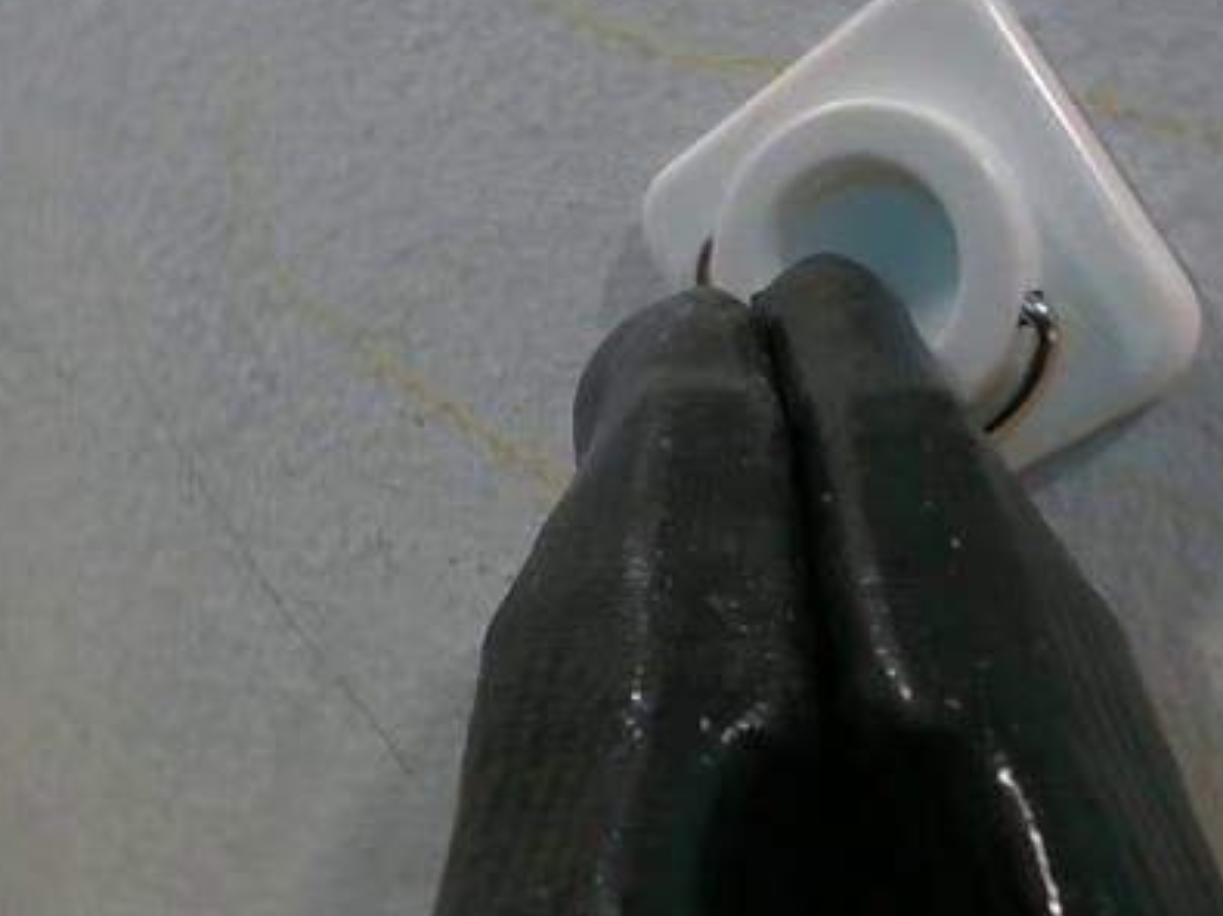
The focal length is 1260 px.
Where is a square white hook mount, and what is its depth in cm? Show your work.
Pixel: (924, 150)
Opposite edges: (786, 70), (1056, 448)
Size in pixels = sqrt((1056 - 786)^2 + (448 - 70)^2) = 465 px
Real size: about 4.0 cm
Distance from the camera = focal length * real size / size in pixels = 1260 * 4.0 / 465 = 10.8 cm
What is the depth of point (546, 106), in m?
0.134
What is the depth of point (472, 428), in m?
0.139
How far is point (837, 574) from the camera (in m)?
0.065
